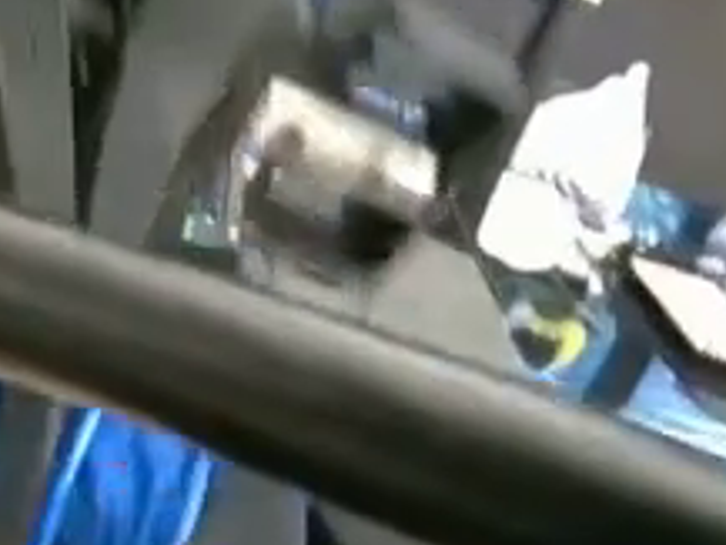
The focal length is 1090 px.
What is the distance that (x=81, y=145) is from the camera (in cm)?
14.9

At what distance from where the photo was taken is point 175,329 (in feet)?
0.166

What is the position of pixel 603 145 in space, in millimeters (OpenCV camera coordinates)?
(615, -331, 2985)

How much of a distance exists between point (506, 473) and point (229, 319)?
1.4 centimetres

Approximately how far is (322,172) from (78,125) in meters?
0.077

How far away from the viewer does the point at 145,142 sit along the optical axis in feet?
0.494

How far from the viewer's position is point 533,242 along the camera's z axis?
2865mm

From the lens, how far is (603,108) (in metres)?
3.047

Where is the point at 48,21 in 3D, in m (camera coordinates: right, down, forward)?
(-0.044, -0.035, 0.147)

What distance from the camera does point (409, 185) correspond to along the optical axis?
228mm

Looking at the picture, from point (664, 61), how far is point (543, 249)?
0.767 meters

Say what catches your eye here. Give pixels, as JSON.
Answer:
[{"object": "spool", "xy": [81, 516]}]

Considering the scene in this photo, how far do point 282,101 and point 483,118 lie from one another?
0.053m

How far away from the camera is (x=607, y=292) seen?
2.413 m

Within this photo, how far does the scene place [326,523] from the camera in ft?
0.291
